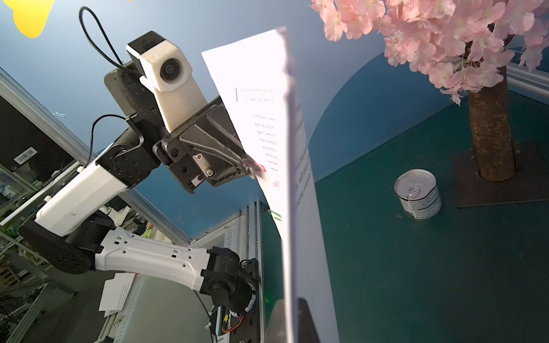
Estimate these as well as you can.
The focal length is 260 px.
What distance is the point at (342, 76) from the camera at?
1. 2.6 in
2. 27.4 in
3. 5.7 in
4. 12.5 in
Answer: 2. 27.4 in
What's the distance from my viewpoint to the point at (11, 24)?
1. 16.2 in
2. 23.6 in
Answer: 2. 23.6 in
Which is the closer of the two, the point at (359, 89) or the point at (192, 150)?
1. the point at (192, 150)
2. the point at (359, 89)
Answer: 1. the point at (192, 150)
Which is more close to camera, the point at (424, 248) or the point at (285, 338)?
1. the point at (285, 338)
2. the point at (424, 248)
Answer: 1. the point at (285, 338)
